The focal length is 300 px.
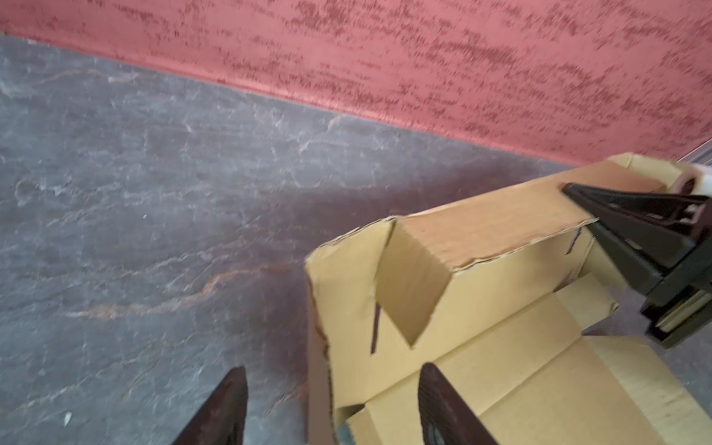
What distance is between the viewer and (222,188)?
0.318 metres

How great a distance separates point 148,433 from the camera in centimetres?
19.8

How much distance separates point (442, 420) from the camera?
78 mm

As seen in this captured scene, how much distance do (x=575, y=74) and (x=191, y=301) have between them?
23.07 inches

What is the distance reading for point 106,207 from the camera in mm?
265

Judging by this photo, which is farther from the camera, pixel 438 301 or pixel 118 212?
pixel 118 212

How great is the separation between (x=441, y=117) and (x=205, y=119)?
370mm

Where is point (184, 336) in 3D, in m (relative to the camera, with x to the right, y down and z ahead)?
(-0.137, 0.084, 0.235)

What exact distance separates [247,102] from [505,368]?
0.415 metres

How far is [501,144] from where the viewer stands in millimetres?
579

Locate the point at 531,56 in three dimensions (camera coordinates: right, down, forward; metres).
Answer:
(0.249, -0.223, 0.447)

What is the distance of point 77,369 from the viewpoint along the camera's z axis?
201mm

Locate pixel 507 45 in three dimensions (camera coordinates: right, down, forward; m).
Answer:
(0.209, -0.231, 0.432)

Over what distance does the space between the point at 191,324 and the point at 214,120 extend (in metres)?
0.240

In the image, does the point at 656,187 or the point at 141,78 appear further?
the point at 141,78

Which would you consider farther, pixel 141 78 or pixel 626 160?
pixel 141 78

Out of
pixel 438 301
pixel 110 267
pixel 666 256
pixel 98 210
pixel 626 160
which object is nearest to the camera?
pixel 438 301

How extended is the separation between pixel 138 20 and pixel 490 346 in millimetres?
539

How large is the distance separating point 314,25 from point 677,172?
407 mm

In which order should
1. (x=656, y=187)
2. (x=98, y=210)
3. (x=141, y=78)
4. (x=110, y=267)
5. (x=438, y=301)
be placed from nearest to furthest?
(x=438, y=301) < (x=110, y=267) < (x=98, y=210) < (x=656, y=187) < (x=141, y=78)

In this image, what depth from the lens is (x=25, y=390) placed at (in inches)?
7.33

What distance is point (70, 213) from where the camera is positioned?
25.1 cm

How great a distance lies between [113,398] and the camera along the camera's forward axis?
0.658 feet
